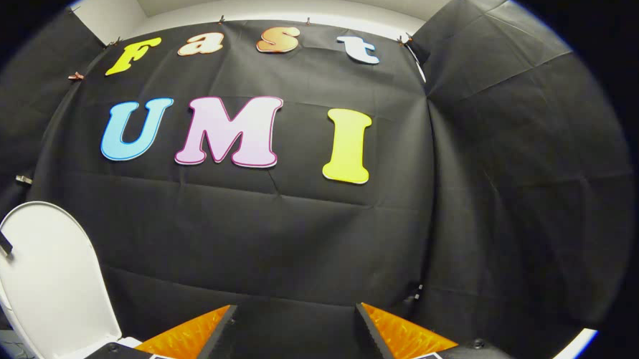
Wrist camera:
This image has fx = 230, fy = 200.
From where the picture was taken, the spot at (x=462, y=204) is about 72 cm away.
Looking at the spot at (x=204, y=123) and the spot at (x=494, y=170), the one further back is the spot at (x=204, y=123).
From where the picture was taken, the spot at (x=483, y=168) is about 66 cm away.
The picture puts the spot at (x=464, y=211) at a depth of 71 cm.
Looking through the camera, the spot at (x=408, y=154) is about 89 cm away.
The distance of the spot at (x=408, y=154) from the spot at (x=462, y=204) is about 31 cm.
